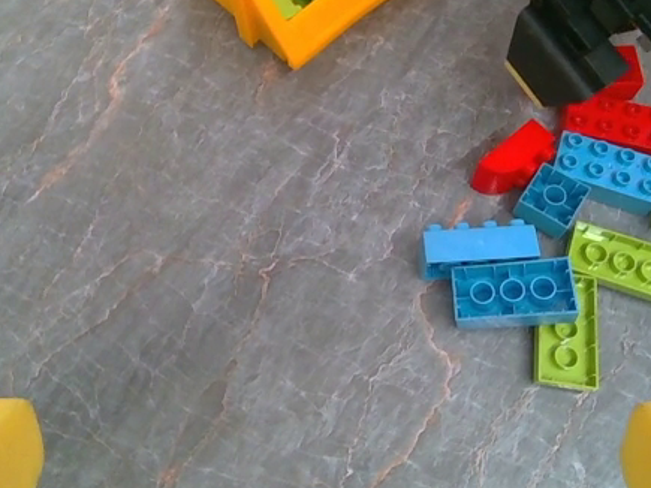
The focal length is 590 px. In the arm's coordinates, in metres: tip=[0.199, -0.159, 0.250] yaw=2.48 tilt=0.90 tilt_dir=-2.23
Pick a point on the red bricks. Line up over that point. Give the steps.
Red bricks: at (644, 127)
Spot straight below the gripper: (339, 474)
Error right in the picture ≈ 0.197 m
Error up in the picture ≈ 0.198 m
Picture right, in the arm's axes = (cos(yaw), sin(yaw)) = (cos(2.48), sin(2.48)) = (-0.789, 0.614)
Picture up, in the arm's axes = (-sin(yaw), cos(yaw)) = (-0.614, -0.789)
Move = error right × picture right + error up × picture up = 0.197 × (-0.789, 0.614) + 0.198 × (-0.614, -0.789) = (-0.277, -0.035) m
New position = tip + move = (0.199, -0.159) + (-0.277, -0.035) = (-0.078, -0.194) m
Distance to move = √((-0.277)² + (-0.035)²) = 0.279 m
Lined up before moving (within 0.02 m)? 0.279 ≥ 0.02, so no
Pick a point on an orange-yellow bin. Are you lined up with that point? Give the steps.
Orange-yellow bin: at (315, 21)
Spot straight below the gripper: (339, 474)
Error right in the picture ≈ -0.011 m
Error up in the picture ≈ 0.274 m
Picture right, in the arm's axes = (cos(yaw), sin(yaw)) = (cos(2.48), sin(2.48)) = (-0.789, 0.614)
Picture up, in the arm's axes = (-sin(yaw), cos(yaw)) = (-0.614, -0.789)
Move = error right × picture right + error up × picture up = -0.011 × (-0.789, 0.614) + 0.274 × (-0.614, -0.789) = (-0.160, -0.223) m
New position = tip + move = (0.199, -0.159) + (-0.160, -0.223) = (0.039, -0.382) m
Distance to move = √((-0.160)² + (-0.223)²) = 0.274 m
Lined up (within 0.02 m)? 0.274 ≥ 0.02, so no
